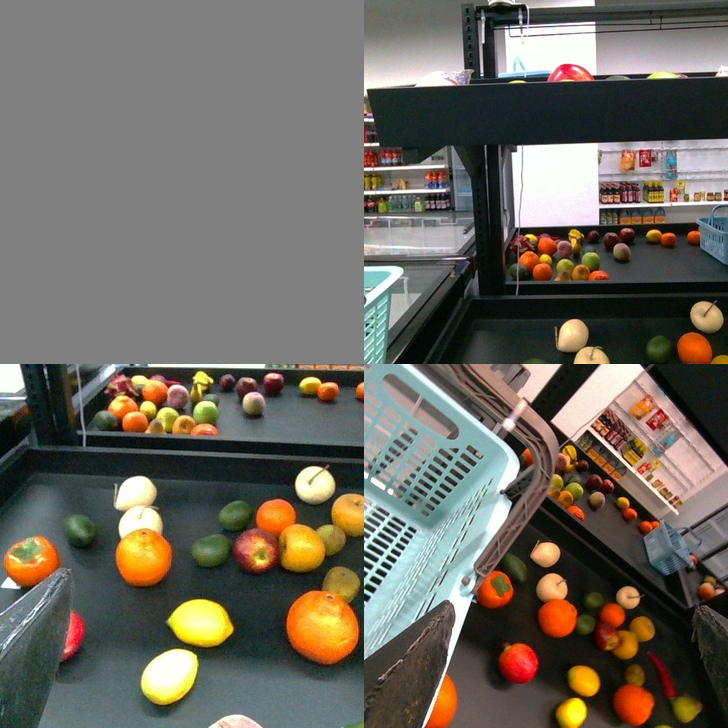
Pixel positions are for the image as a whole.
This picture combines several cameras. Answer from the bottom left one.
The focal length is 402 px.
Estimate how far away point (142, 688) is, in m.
0.538
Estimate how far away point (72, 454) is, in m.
1.015
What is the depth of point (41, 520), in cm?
86.8
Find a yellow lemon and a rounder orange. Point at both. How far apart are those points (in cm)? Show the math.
Yellow lemon: pixel (200, 622), depth: about 57.4 cm
Rounder orange: pixel (321, 626), depth: about 53.3 cm
Difference in the image plane: about 16.1 cm
Depth difference = 57.4 - 53.3 = 4.1 cm
Straight-line distance = sqrt(difference in the image plane^2 + depth difference^2) = sqrt(16.1^2 + 4.1^2) = 16.6 cm
